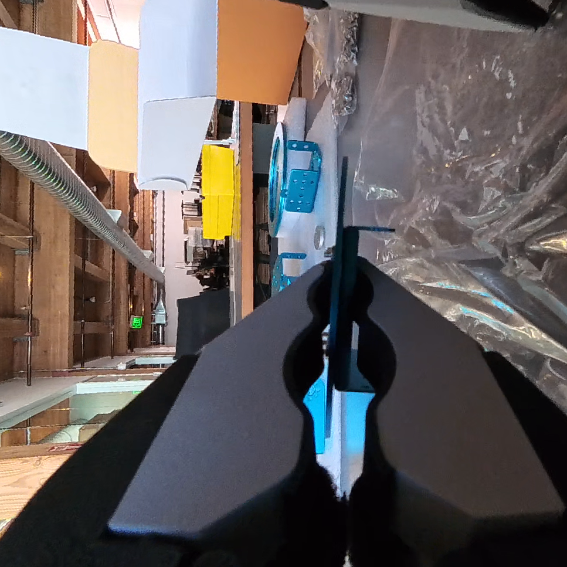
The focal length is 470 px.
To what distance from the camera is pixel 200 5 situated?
2.776 ft

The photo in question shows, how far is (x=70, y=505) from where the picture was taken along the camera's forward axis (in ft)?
0.230

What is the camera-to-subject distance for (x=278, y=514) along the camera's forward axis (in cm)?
6.7

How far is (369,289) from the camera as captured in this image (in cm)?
11.7

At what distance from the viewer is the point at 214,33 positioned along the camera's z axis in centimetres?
77.3

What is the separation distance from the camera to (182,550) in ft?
0.205

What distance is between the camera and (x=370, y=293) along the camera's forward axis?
115mm

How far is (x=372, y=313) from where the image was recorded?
10.6 centimetres

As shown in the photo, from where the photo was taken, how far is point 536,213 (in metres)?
0.133
